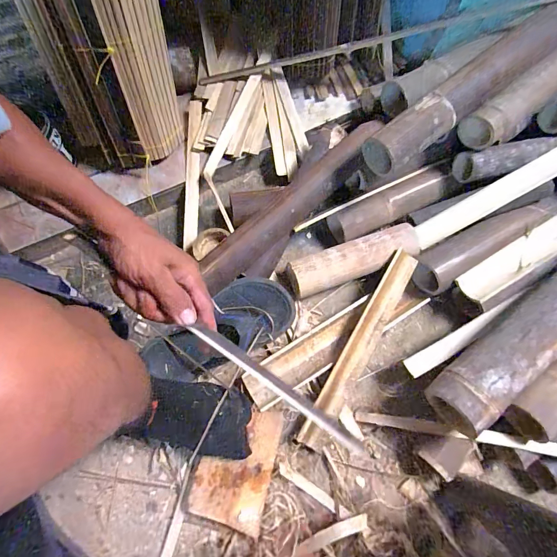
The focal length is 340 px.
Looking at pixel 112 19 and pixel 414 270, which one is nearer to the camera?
pixel 112 19

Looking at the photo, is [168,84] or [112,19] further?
[168,84]

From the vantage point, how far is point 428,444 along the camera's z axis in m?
0.571

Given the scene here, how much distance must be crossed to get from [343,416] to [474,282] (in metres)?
0.324

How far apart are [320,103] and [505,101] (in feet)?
1.101

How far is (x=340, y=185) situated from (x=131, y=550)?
2.208 feet

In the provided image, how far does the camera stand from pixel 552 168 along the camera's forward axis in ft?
2.009

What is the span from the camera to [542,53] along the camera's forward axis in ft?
1.936

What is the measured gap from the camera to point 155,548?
550 millimetres

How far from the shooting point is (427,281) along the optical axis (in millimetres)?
642

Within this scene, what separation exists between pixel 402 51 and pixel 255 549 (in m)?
0.918

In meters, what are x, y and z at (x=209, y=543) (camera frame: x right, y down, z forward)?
(-0.108, 0.401, 0.558)

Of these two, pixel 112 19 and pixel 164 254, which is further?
pixel 112 19

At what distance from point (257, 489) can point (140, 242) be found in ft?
1.417

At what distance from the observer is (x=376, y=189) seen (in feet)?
2.169

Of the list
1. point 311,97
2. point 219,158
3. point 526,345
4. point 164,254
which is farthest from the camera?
point 311,97

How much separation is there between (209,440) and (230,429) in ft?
0.115

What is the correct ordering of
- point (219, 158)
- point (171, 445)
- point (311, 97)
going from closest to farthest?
point (171, 445)
point (219, 158)
point (311, 97)

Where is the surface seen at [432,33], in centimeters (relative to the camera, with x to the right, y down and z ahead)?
(29.2, -47.1, 63.3)

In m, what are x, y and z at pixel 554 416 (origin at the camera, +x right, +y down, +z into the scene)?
(0.377, 0.184, 0.513)

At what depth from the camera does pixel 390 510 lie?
58.2 cm

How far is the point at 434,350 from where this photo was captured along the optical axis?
0.595 m

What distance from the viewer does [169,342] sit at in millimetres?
600
